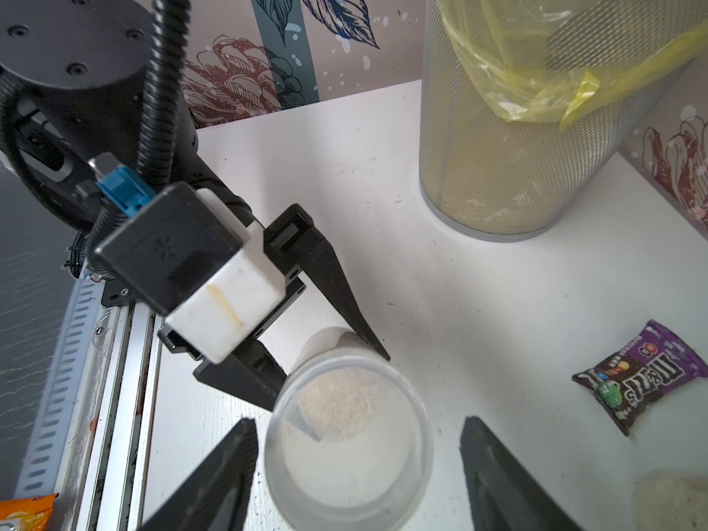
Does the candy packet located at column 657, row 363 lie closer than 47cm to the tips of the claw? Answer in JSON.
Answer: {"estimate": true}
